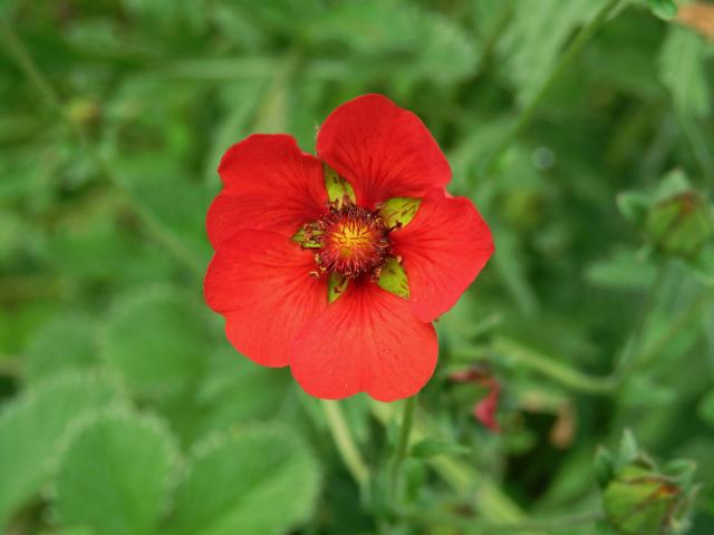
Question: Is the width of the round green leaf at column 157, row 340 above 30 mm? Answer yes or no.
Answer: No.

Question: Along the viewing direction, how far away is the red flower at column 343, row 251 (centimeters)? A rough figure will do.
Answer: 13 cm.

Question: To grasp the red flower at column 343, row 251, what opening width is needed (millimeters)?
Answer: 29 mm.

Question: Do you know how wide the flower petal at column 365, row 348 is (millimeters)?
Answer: 13 mm.

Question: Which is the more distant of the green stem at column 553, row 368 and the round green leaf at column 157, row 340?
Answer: The round green leaf.

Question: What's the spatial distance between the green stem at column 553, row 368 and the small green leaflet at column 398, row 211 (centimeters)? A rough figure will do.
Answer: 4 cm.

